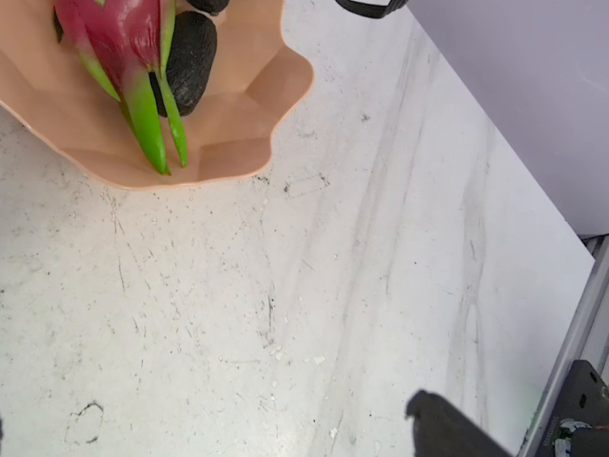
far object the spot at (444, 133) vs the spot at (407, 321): The spot at (444, 133).
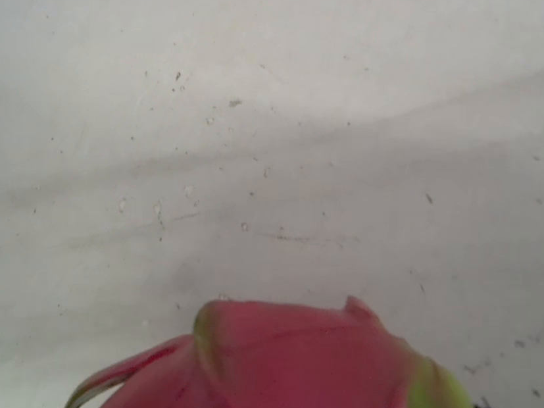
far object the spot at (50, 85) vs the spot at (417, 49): The spot at (50, 85).
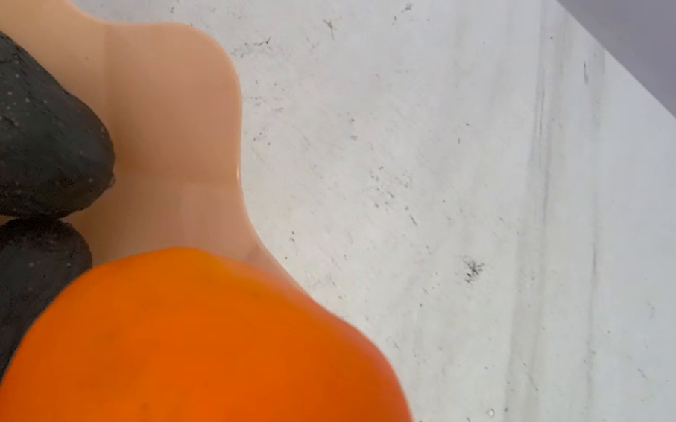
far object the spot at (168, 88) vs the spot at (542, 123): The spot at (542, 123).
